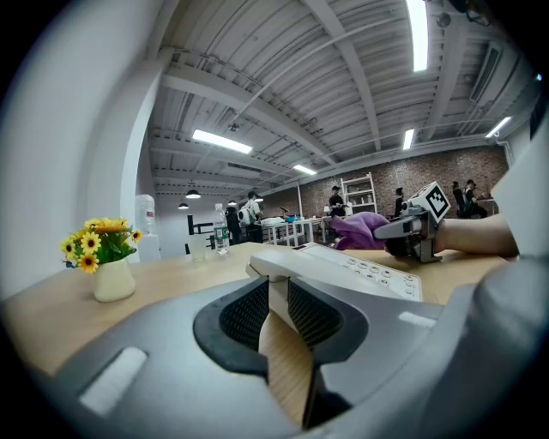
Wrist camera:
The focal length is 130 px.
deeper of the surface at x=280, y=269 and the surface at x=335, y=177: the surface at x=335, y=177
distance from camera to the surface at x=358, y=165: 364.4 cm
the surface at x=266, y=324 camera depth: 15.3 cm
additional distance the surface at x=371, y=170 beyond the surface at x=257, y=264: 324.8 cm
